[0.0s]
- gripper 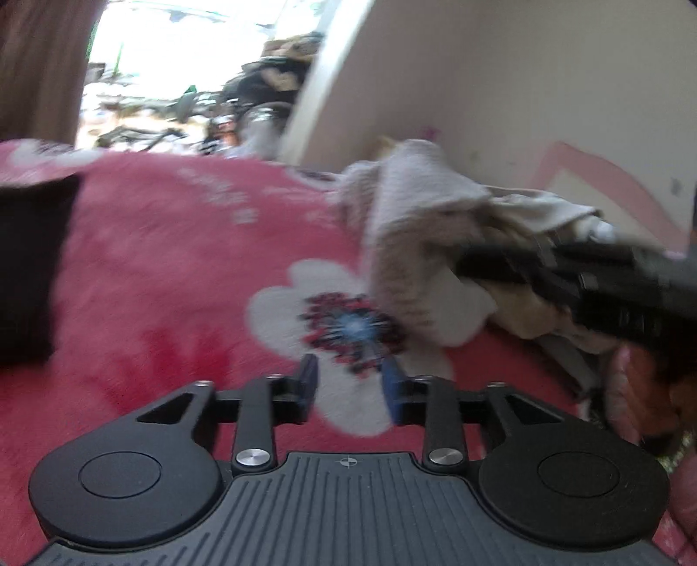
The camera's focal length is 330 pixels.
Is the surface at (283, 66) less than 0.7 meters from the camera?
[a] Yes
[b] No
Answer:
[b] No
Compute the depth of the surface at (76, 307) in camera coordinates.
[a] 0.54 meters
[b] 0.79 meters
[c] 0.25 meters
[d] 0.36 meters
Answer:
[c] 0.25 meters
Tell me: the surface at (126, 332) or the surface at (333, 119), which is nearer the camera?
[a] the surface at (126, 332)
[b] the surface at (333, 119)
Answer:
[a] the surface at (126, 332)
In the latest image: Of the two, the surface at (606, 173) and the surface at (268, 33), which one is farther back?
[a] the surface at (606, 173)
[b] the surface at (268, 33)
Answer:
[b] the surface at (268, 33)
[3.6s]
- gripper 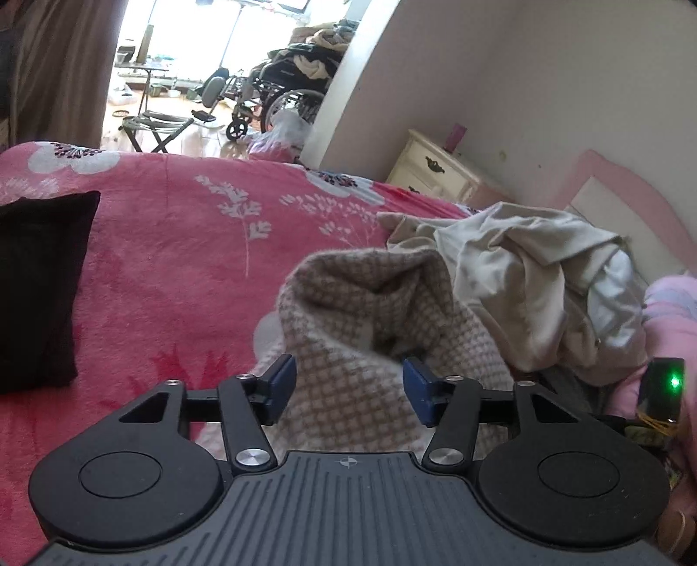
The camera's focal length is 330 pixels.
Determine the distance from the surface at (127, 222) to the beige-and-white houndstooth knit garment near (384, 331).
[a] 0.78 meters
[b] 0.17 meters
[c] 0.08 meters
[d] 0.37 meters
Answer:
[d] 0.37 meters
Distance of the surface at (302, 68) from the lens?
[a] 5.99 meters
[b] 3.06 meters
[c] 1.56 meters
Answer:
[c] 1.56 meters
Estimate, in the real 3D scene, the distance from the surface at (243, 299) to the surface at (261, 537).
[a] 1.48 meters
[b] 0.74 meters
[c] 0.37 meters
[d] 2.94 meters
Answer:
[c] 0.37 meters
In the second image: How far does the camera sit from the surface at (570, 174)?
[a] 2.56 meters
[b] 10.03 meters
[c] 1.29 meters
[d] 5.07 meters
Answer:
[c] 1.29 meters
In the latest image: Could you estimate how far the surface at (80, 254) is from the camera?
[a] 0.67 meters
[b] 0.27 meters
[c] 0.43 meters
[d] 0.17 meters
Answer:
[b] 0.27 meters
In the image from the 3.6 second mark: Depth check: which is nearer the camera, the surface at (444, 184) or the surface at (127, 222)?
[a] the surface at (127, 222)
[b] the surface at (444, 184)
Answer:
[a] the surface at (127, 222)
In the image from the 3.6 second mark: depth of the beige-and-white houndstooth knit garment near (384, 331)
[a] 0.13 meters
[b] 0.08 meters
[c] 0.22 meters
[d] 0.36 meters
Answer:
[d] 0.36 meters
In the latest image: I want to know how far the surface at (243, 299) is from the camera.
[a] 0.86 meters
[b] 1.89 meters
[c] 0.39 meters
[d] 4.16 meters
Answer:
[c] 0.39 meters
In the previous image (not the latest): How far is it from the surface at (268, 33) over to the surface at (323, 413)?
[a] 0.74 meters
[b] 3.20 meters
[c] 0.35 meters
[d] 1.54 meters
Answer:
[b] 3.20 meters
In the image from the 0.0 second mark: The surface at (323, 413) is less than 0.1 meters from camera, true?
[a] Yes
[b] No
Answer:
[b] No
